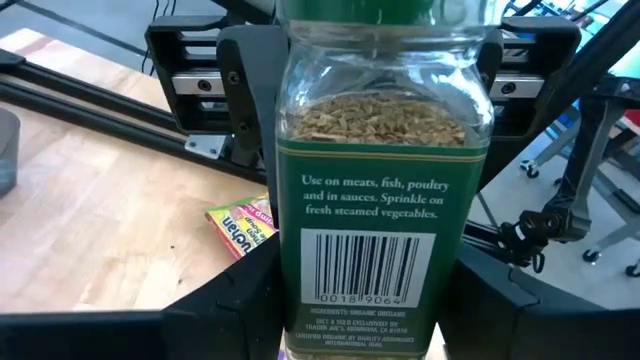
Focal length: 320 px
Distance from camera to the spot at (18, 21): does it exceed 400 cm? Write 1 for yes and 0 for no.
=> 0
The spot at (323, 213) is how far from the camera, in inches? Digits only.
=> 2.8
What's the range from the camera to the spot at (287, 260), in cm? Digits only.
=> 7.9
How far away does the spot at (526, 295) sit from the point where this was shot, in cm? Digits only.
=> 6.2
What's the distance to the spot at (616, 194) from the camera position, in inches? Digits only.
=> 120.2
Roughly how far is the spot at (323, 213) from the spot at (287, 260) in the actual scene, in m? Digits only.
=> 0.016
